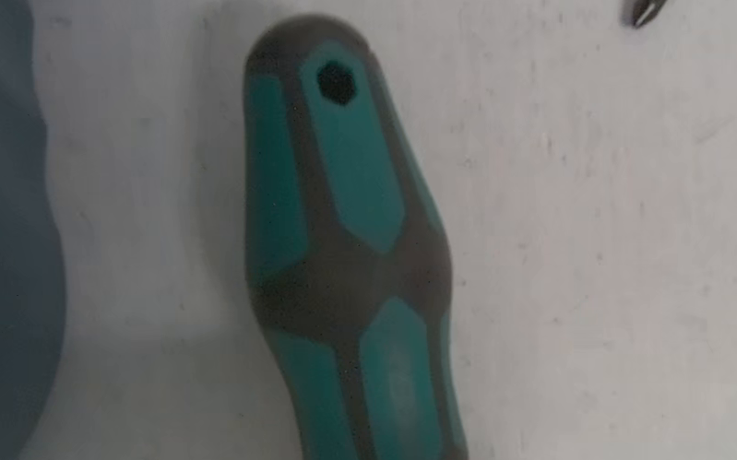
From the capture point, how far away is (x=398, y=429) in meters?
0.083

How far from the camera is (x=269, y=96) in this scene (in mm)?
86

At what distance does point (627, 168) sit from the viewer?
0.386 ft

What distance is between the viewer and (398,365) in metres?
0.083

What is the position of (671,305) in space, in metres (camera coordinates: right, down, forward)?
(0.058, 0.014, 0.116)

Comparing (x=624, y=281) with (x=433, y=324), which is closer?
(x=433, y=324)

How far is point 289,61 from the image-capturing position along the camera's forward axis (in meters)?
0.086

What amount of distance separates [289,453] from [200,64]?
2.52 inches

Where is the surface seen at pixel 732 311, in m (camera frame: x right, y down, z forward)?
(0.070, 0.015, 0.117)

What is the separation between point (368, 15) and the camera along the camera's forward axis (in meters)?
0.115

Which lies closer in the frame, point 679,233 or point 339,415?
point 339,415

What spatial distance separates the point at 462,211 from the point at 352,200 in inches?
1.38

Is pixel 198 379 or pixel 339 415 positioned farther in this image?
pixel 198 379

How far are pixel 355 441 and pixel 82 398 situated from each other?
49 millimetres

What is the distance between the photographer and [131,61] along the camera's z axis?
0.107m

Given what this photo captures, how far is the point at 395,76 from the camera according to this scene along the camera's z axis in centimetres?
11.4

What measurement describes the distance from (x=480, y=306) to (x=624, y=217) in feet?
0.106

